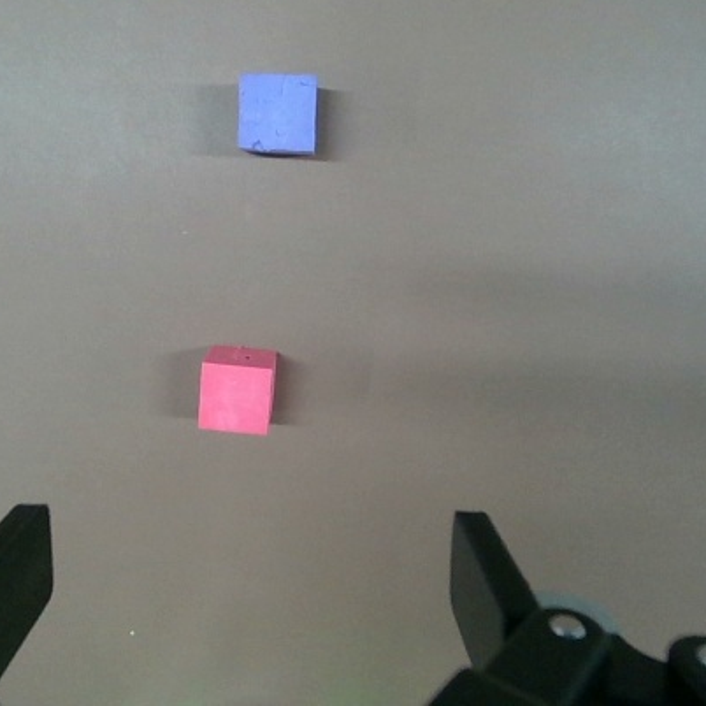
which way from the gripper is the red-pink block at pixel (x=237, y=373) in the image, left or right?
left
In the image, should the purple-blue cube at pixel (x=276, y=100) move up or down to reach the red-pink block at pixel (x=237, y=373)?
down
